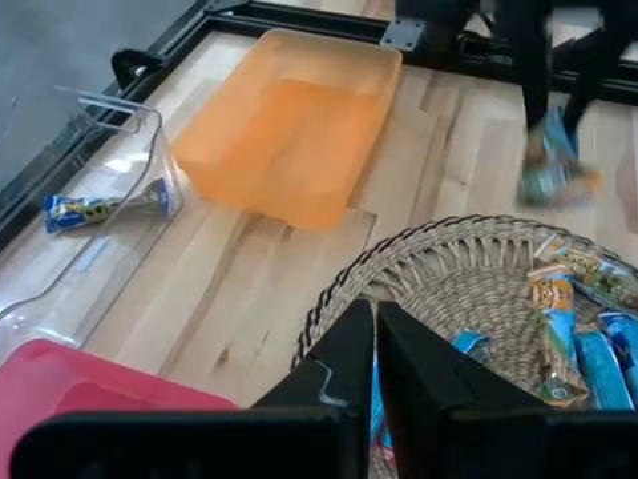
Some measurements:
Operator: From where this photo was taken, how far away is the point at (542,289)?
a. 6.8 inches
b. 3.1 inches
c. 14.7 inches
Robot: c. 14.7 inches
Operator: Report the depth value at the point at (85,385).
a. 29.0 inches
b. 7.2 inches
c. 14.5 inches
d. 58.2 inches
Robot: c. 14.5 inches
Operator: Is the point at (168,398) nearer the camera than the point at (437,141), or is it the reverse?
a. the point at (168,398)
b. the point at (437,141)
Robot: a. the point at (168,398)
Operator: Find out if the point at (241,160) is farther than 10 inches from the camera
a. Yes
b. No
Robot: a. Yes
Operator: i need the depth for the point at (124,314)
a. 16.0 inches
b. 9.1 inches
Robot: a. 16.0 inches
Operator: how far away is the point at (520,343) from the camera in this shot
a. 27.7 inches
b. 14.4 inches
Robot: b. 14.4 inches
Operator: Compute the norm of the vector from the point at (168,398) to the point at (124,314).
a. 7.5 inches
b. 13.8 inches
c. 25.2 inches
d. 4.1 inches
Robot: d. 4.1 inches
